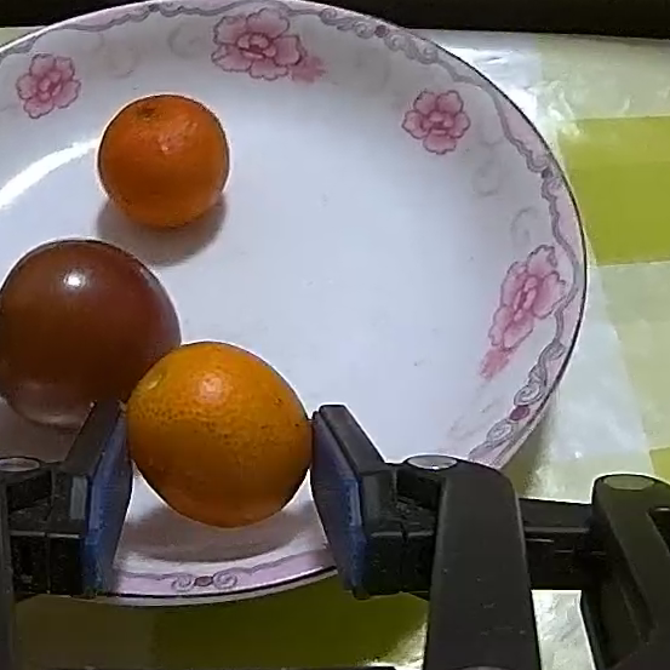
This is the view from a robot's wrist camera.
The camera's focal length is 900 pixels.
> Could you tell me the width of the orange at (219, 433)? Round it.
Looks like 3 cm.
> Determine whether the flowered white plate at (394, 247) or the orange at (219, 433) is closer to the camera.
The orange is the nearer one.
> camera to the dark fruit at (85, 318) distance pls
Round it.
I'd say 17 cm.
